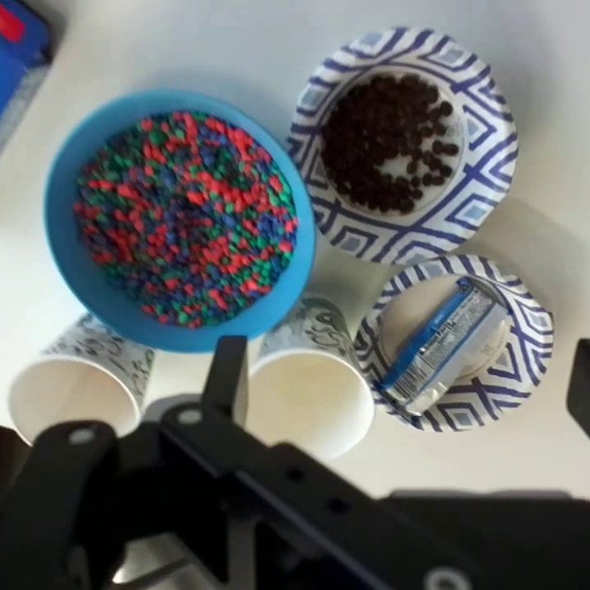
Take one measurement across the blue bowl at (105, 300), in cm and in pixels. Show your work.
Real span ≈ 17.3 cm
Opposite edges: (54, 260), (303, 180)
Apparent span = √((303 − 54)² + (260 − 180)²) = 262 px
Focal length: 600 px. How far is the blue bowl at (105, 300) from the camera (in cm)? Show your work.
Distance = focal length × real span / apparent span = 600 × 17.3 / 262 = 39.6 cm
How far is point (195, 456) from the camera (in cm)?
10.3
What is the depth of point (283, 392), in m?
0.520
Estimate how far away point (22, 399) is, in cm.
40.9
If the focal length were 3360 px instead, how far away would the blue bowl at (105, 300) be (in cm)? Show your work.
Distance = focal length × real span / apparent span = 3360 × 17.3 / 262 = 221.9 cm
